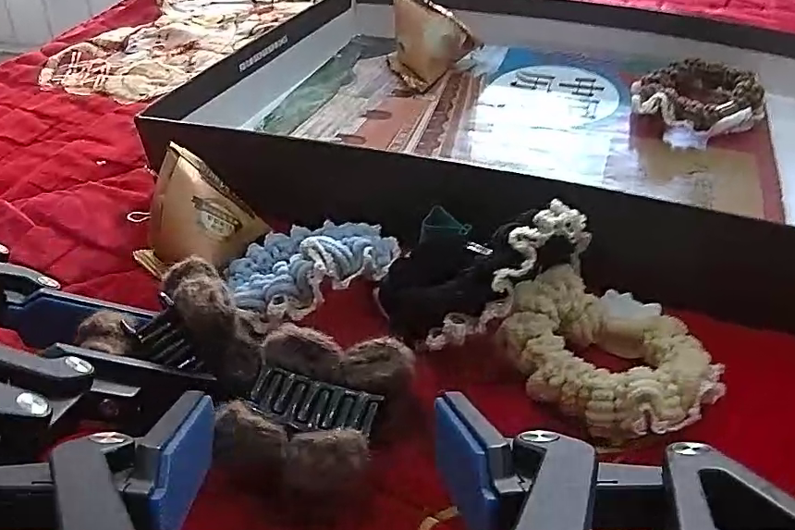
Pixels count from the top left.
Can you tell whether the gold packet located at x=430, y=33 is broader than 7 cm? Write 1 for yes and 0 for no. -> 0
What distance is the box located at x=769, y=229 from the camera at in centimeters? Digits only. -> 18.5
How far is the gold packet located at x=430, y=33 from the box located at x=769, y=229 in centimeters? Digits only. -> 23.1
